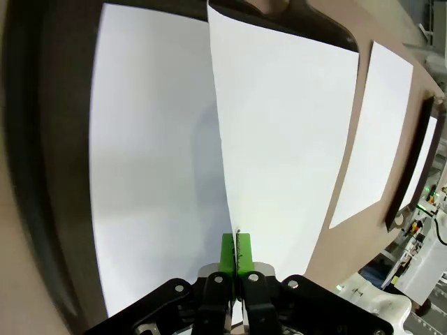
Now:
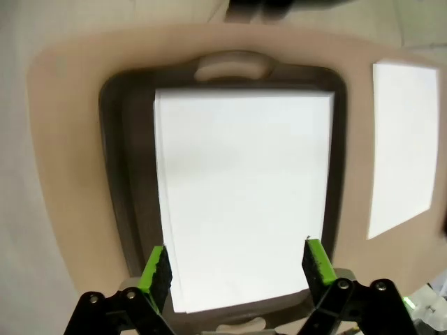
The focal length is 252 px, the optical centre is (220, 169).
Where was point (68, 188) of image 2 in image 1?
out of view
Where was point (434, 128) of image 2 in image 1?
[400, 121]
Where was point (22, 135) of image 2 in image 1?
out of view
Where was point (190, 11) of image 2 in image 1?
out of view
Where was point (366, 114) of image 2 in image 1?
[357, 93]
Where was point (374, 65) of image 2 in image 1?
[374, 43]
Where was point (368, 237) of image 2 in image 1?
[329, 227]
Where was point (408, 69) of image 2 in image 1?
[395, 57]
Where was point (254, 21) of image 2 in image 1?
out of view
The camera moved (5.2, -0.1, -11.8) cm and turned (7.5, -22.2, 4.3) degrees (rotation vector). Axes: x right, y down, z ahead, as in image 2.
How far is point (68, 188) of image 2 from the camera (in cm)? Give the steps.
In image 1: out of view, so can't triangulate
Depth ≈ 27.5 cm
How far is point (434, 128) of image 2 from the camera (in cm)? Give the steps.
In image 1: (400, 121)
Lens distortion: too large to triangulate
Depth ≈ 37.4 cm
